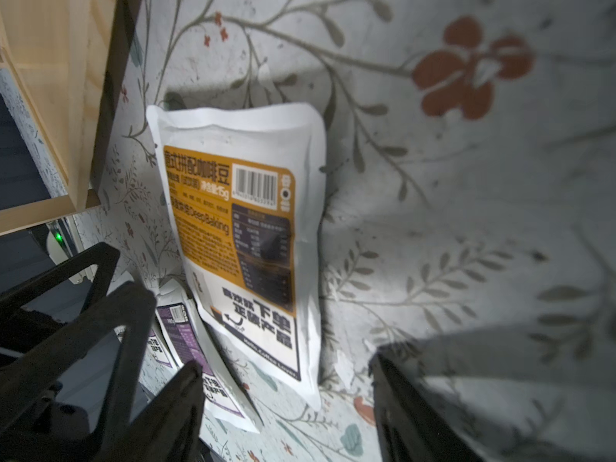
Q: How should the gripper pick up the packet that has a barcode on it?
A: Pinch it gently by its flat sealed edge so the packet doesn't tear or get crushed.
Q: Which sits in front relative to the camera, the spot at (189,348) or the spot at pixel (420,289)?
A: the spot at pixel (420,289)
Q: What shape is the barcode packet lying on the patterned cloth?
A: Roughly rectangular and flat
Q: What is the true 3D distance from the spot at (189,348) to the spot at pixel (179,206)? Roughly is fine.
A: 5 in
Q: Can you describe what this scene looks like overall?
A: A white packet with an orange and dark label lies on a pale cloth printed with flowers and leafy stems. More packets with purple and white labels are at the lower left, partly hidden behind dark gripper parts. Part of a light wooden object is at the upper left.
Q: Of the two, the spot at pixel (387,56) and the spot at pixel (179,206), which one is farther back?
A: the spot at pixel (179,206)
